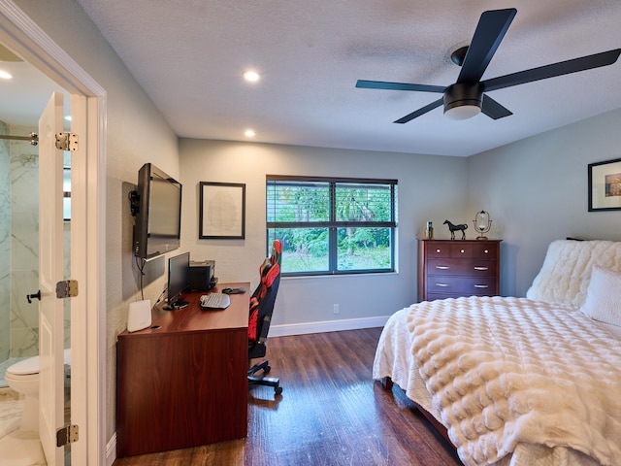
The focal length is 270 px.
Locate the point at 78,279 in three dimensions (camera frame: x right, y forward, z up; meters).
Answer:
(-1.19, 1.40, -0.24)

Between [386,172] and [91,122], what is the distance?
330 cm

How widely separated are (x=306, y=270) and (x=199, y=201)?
158 cm

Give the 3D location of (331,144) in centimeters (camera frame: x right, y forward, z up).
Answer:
(27, 350, 114)

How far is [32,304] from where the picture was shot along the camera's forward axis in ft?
8.39

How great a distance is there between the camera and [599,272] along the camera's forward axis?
7.20 ft

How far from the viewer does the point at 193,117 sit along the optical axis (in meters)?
2.63

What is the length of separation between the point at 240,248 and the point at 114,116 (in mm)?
1969

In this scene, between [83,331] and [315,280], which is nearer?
[83,331]

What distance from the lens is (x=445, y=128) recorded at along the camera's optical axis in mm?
2961

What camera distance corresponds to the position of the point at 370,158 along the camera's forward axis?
12.5 feet

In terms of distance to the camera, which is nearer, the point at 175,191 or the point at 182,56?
the point at 182,56

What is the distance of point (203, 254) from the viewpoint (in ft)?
10.7

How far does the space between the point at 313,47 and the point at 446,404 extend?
86.9 inches

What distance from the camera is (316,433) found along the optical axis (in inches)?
72.4

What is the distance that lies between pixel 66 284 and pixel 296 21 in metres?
1.76

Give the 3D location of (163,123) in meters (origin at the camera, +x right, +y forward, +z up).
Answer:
(-1.40, 2.60, 1.04)

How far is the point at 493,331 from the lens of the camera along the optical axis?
1812 mm

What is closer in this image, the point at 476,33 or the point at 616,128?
the point at 476,33

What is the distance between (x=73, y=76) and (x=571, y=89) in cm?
324

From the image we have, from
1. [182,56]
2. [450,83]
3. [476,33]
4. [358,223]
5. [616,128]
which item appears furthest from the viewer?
[358,223]

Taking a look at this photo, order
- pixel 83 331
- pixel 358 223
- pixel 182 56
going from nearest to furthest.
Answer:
pixel 83 331 < pixel 182 56 < pixel 358 223

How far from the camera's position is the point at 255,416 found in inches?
79.3
